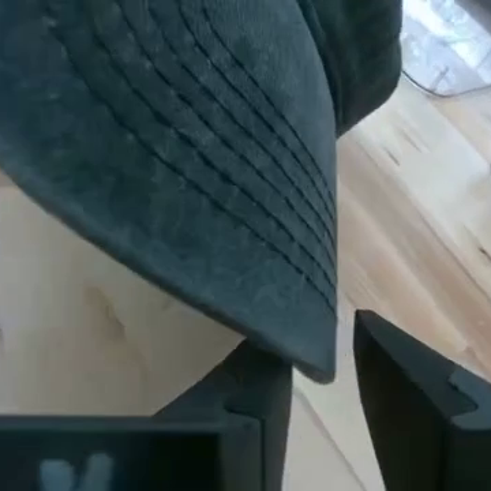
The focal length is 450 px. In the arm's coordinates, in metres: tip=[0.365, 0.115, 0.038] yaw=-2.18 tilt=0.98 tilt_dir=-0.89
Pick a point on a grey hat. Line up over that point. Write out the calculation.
Grey hat: pixel (160, 111)
Going straight down, the gripper lands at: (246, 384)
Offset right in the image ≈ -0.048 m
Offset up in the image ≈ 0.006 m
Image right, in the arm's axes = (cos(yaw), sin(yaw)) = (cos(-2.18), sin(-2.18)) = (-0.572, -0.820)
Image up, in the arm's axes = (-sin(yaw), cos(yaw)) = (0.820, -0.572)
Move = offset right · image right + offset up · image up = -0.048 · (-0.572, -0.820) + 0.006 · (0.820, -0.572) = (0.032, 0.036) m
Target = tip + move = (0.365, 0.115) + (0.032, 0.036) = (0.397, 0.151) m
Distance to move = √(0.032² + 0.036²) = 0.048 m
Lined up to begin with (within 0.02 m)? 0.048 ≥ 0.02, so no
